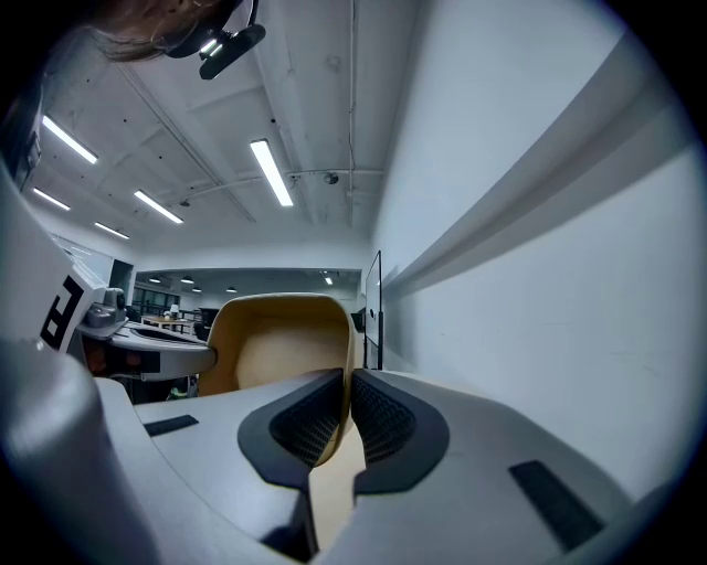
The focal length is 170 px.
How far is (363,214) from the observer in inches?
126.17

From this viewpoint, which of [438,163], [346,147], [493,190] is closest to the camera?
[493,190]

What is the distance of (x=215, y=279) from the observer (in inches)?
204.06

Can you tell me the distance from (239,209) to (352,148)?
273.0cm

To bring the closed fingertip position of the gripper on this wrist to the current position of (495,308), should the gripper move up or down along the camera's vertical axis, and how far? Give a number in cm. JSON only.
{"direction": "down", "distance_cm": 4.8}

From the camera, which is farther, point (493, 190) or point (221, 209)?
point (221, 209)

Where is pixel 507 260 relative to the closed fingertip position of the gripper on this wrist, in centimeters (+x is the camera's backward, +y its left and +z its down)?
(-39.4, -59.8, -14.2)

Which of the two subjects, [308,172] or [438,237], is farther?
[308,172]

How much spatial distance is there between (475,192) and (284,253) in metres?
3.545

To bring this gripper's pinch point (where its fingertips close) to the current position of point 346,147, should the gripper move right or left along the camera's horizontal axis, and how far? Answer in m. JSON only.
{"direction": "left", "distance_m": 0.091}

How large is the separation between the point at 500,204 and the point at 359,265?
10.089 feet

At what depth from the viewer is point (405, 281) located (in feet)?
5.590

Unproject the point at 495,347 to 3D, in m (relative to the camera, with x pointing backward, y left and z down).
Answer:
(-0.538, -0.584, 0.260)

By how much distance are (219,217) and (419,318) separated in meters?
4.812

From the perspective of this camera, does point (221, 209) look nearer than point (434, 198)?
No

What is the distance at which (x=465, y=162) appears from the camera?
1.660 ft

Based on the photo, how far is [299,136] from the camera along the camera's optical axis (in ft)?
5.489

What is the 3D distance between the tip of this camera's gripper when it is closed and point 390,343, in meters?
2.291

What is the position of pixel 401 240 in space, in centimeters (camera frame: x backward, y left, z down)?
(-140.7, -42.3, -38.9)

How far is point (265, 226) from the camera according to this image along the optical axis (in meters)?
3.512

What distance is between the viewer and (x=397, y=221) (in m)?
1.538

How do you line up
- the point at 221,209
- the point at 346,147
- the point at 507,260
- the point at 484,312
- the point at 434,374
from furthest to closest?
the point at 221,209 > the point at 346,147 > the point at 434,374 > the point at 484,312 > the point at 507,260

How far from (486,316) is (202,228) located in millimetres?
5471

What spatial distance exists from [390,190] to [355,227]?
6.415ft

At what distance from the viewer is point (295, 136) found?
1.629 meters

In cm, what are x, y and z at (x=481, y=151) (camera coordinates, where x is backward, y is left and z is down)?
(-41.0, -45.3, -47.1)

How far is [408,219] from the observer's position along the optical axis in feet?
4.047
